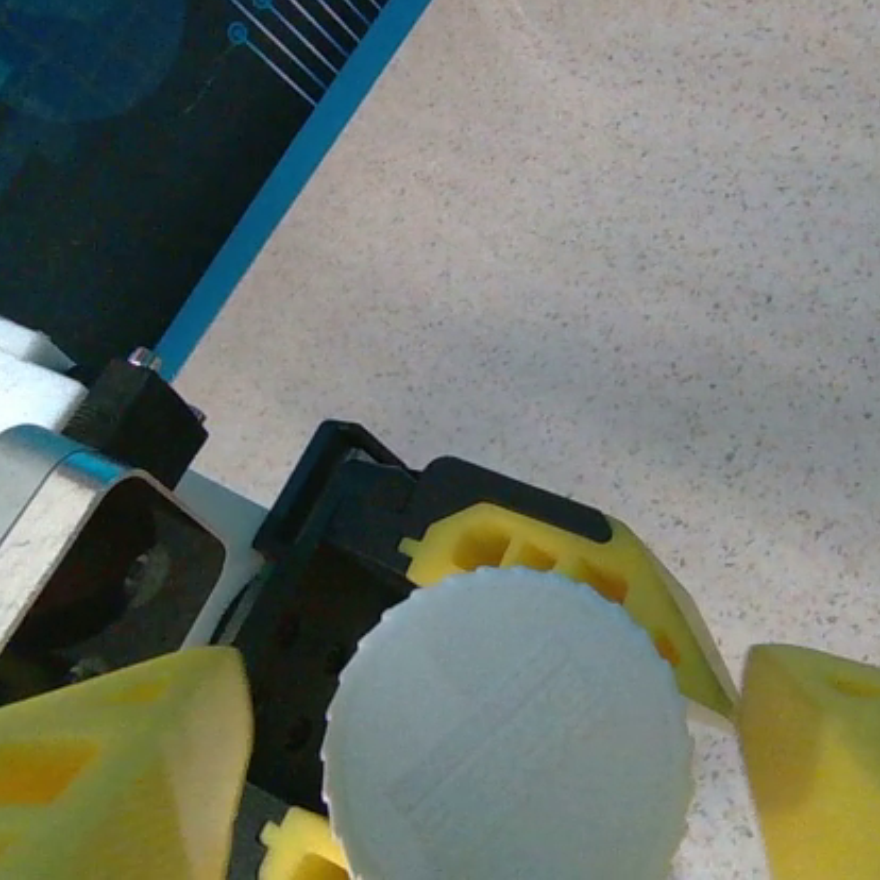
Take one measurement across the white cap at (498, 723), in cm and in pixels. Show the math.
Physical size ~ 4.0 cm
Opposite edges: (328, 723), (687, 723)
Size in pixels = 687 - 328 = 359 px
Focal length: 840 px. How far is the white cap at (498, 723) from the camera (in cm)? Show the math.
Distance = focal length * physical size / size in pixels = 840 * 4.0 / 359 = 9.4 cm
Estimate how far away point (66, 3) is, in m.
0.616
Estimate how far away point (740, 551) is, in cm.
36.9
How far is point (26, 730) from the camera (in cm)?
7.1
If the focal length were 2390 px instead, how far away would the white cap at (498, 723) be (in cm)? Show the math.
Distance = focal length * physical size / size in pixels = 2390 * 4.0 / 359 = 26.6 cm
